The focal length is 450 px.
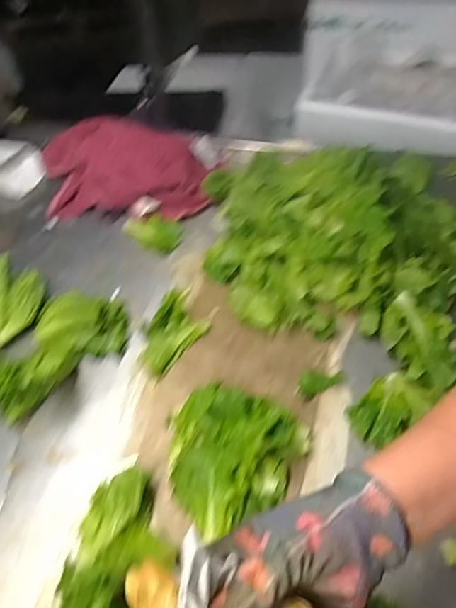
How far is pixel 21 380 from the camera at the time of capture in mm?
459

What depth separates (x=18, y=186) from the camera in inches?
29.69

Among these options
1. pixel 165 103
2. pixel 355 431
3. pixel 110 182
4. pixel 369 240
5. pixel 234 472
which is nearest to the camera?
pixel 234 472

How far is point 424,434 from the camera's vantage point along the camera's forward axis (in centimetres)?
29.3

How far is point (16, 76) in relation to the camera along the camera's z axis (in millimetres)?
1326

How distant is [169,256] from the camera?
0.645m

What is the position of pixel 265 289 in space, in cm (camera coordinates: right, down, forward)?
(4.6, -1.8, 54.4)

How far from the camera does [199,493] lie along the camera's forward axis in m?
0.426

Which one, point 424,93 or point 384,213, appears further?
point 424,93

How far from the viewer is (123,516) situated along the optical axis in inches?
15.99

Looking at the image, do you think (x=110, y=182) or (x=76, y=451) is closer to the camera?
(x=76, y=451)

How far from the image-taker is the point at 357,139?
93.4cm

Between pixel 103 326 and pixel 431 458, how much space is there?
38.5cm

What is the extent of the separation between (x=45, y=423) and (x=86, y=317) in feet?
0.416

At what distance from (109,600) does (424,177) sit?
694mm

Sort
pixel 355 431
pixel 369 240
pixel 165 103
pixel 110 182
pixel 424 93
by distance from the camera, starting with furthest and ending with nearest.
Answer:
1. pixel 165 103
2. pixel 424 93
3. pixel 110 182
4. pixel 369 240
5. pixel 355 431

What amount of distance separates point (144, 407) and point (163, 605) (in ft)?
0.914

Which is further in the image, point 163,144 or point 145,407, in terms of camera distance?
point 163,144

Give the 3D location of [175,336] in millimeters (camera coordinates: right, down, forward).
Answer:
(-64, 40, 539)

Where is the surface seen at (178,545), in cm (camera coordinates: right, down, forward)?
(-4.6, 22.1, 41.1)

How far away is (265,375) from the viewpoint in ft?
1.671

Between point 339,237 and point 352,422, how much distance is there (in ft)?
0.773

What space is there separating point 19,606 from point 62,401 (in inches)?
7.82
